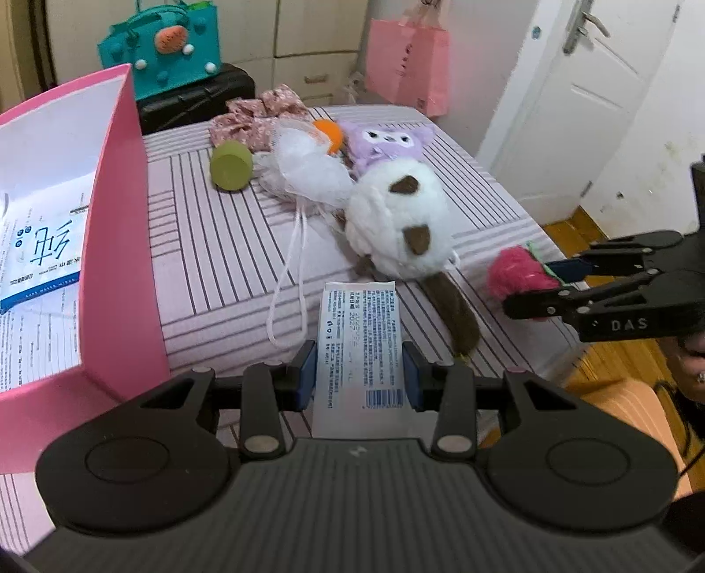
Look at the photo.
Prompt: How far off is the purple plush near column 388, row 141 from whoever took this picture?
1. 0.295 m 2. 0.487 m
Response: 1

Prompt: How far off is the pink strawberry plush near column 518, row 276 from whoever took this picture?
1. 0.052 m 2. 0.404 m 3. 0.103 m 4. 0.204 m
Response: 4

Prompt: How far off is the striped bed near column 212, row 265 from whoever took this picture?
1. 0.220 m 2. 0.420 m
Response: 1

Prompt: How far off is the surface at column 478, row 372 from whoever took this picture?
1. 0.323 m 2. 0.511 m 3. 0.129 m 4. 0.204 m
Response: 4

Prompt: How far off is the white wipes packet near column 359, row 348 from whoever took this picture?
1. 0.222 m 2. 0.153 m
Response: 2

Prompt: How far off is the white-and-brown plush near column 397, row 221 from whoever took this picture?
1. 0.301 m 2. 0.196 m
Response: 2

